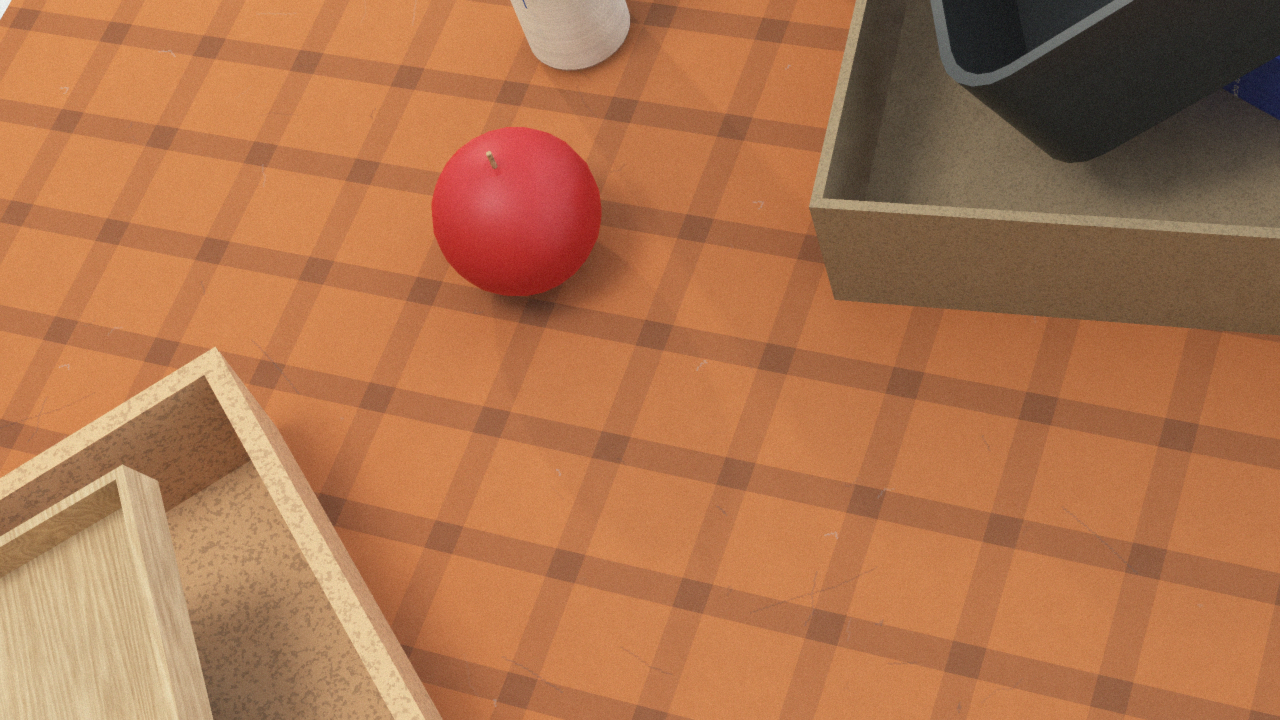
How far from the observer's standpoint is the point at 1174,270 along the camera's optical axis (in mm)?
895

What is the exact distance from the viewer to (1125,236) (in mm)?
881

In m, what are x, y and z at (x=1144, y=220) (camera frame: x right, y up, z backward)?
(0.205, 0.057, -0.876)

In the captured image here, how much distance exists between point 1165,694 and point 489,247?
1.148 ft

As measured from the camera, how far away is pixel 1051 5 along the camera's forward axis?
97.7cm

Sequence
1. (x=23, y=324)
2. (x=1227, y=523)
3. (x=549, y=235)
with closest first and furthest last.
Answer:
1. (x=1227, y=523)
2. (x=549, y=235)
3. (x=23, y=324)

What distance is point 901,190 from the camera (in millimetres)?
997

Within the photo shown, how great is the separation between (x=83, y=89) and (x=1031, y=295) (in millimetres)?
528

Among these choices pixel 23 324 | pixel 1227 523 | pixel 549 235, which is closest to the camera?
pixel 1227 523

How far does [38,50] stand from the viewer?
117.4 centimetres

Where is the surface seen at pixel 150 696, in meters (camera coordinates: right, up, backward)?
(-0.193, -0.133, -0.848)

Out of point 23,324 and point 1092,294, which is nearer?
point 1092,294

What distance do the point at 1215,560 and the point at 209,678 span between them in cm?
43.4

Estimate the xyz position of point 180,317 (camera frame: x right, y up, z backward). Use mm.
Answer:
(-226, 21, -1058)

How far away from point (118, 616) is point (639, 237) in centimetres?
30.6

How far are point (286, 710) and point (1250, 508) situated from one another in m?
0.42

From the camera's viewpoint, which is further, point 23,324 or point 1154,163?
point 23,324

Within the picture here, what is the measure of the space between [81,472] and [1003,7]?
1.517 ft

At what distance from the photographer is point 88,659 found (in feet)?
2.85

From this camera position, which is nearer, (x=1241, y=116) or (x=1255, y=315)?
(x=1255, y=315)

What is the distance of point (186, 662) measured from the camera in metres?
0.84

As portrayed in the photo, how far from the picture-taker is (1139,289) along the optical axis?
2.997 ft

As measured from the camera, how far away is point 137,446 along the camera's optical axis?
95.4 cm
